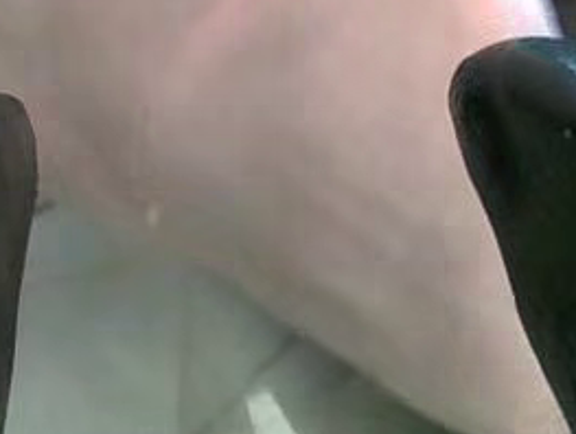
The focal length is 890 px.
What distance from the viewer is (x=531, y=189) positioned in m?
0.087

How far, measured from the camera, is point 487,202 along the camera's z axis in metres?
0.100

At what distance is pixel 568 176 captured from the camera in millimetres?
80

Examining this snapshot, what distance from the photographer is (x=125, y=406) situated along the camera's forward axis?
25.79 inches

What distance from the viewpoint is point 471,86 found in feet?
0.326

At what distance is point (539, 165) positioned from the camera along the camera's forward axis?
8.5 cm
